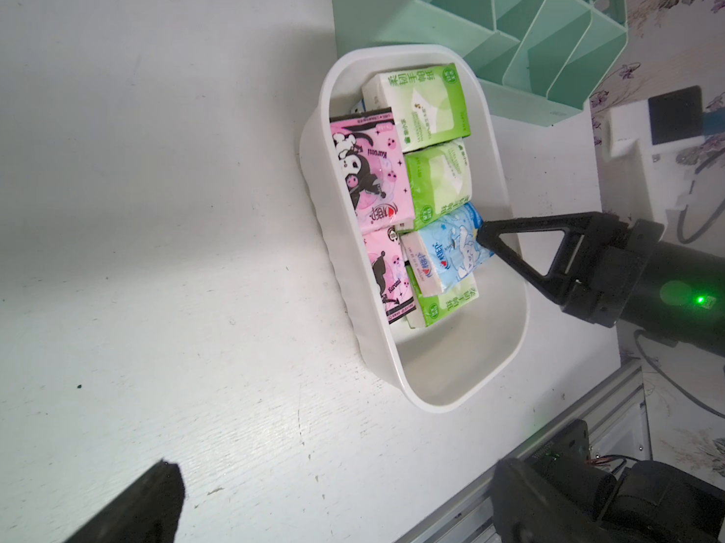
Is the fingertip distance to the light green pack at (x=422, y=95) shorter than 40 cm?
Yes

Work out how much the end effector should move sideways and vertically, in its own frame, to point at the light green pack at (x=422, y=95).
Right 6.1 cm, up 9.8 cm

